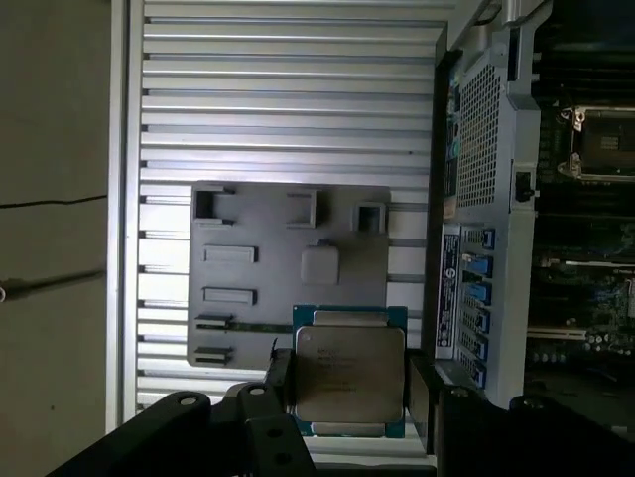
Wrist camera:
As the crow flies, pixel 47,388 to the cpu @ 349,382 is 157 centimeters.
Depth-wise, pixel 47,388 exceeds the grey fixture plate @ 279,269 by 89 centimeters.
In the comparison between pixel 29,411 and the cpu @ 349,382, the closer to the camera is the cpu @ 349,382.
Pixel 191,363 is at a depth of 42 centimeters.
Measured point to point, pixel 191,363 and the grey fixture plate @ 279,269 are 14 centimeters apart.
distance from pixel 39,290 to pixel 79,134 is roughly 86 centimeters
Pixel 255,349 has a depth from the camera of 44 centimeters.
